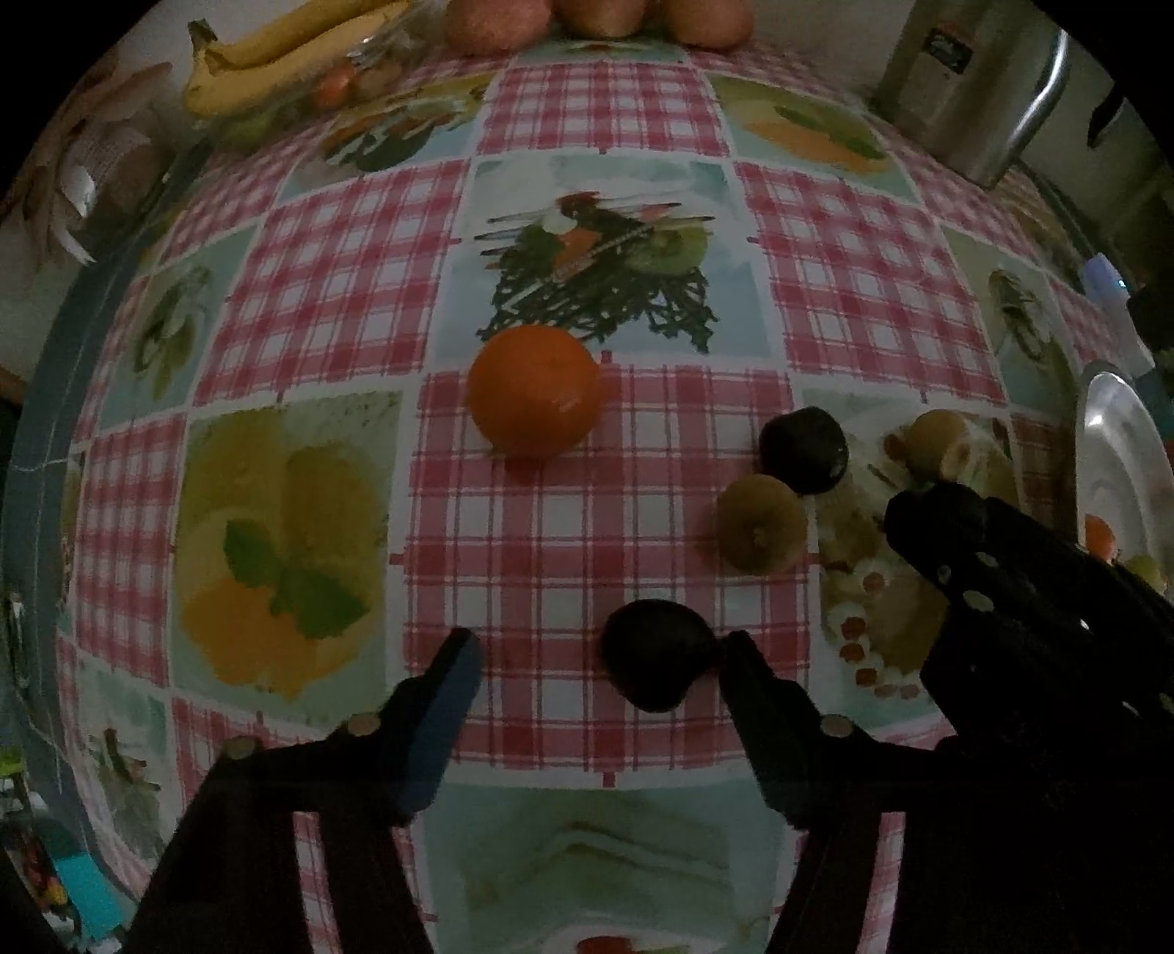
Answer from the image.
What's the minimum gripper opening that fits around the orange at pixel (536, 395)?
3.5 cm
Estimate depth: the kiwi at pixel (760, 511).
11.0 cm
